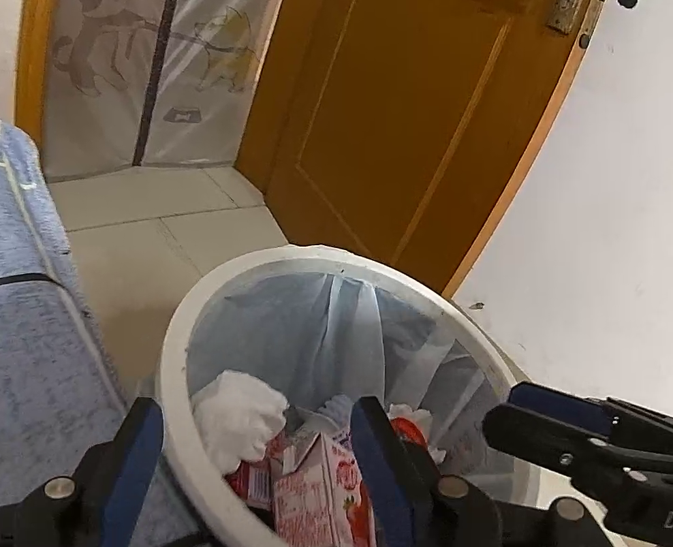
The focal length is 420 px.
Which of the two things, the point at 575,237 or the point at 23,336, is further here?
the point at 575,237

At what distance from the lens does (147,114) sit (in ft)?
3.931

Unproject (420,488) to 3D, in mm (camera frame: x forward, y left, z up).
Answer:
(79, -19, -44)

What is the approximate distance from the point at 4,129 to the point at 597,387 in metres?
1.308

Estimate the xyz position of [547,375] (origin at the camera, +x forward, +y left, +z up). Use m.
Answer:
(1.057, -0.609, -0.273)

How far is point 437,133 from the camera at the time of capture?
0.776 metres

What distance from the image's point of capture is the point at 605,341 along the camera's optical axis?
92.7 cm

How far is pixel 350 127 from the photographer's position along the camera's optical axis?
101.4 centimetres

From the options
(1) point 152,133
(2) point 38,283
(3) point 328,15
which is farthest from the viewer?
(1) point 152,133

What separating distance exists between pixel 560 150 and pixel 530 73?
44.3 cm

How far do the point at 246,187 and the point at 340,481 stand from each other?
1383 millimetres

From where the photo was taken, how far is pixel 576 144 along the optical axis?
907 mm

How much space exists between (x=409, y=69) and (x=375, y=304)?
69.4 cm

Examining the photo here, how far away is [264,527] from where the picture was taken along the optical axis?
0.140 metres

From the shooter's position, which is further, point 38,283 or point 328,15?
point 328,15

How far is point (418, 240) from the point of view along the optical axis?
0.834 meters

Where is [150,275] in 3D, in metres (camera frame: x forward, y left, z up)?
(0.968, 0.460, -0.002)

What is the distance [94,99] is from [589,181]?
4.581 feet

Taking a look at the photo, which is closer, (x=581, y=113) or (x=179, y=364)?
(x=179, y=364)

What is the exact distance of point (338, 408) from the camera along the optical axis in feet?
1.139

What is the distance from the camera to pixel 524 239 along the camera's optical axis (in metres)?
1.062

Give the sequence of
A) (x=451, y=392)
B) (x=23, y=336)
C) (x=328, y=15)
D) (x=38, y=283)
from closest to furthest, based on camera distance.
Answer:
(x=23, y=336)
(x=38, y=283)
(x=451, y=392)
(x=328, y=15)

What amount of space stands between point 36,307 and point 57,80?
1.120 metres
